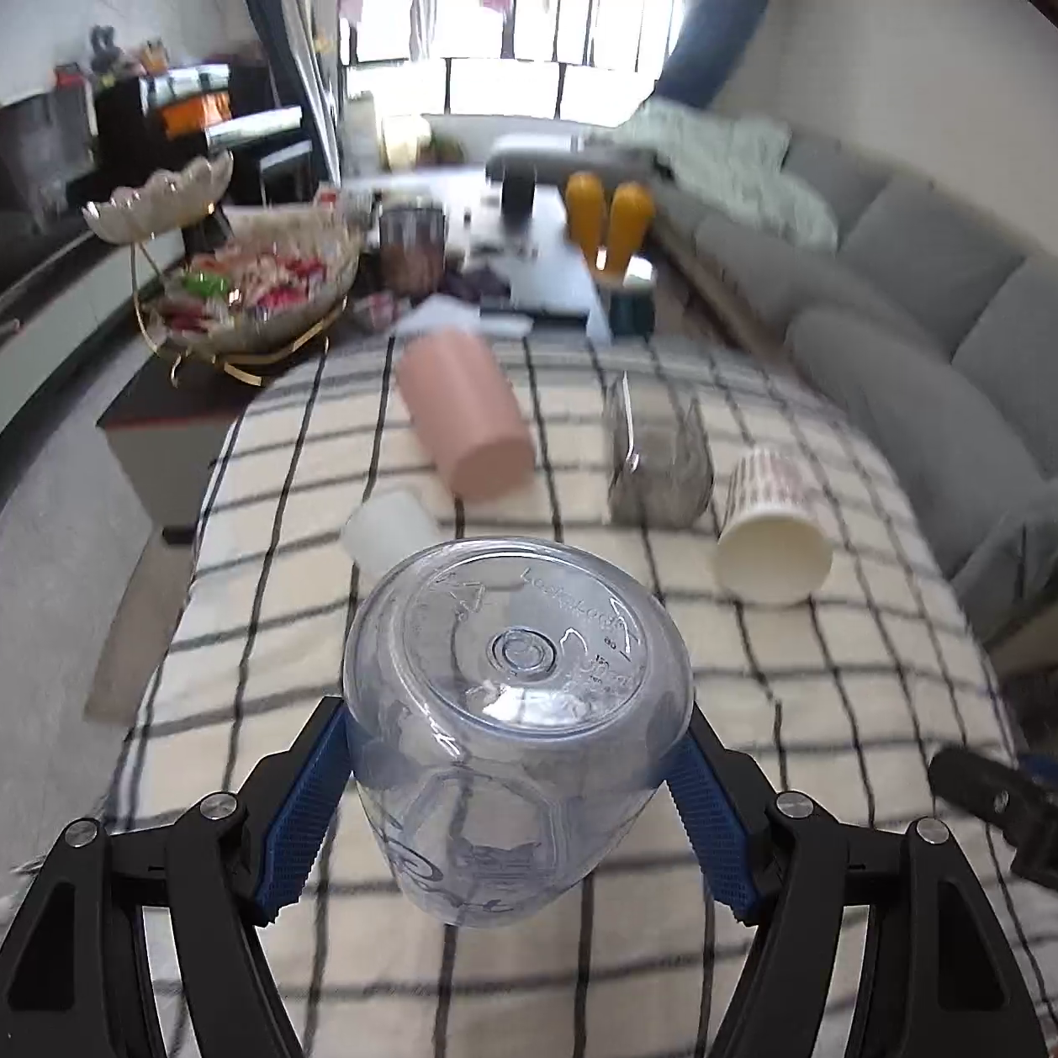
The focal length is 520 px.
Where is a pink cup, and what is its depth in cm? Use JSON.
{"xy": [452, 381], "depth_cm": 30.6}
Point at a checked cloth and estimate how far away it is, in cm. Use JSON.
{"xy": [605, 992], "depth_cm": 16.7}
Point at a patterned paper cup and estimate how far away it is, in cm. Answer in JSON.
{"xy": [774, 556], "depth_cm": 27.0}
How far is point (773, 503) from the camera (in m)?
0.259
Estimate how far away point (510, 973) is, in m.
0.172
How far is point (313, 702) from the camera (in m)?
0.242
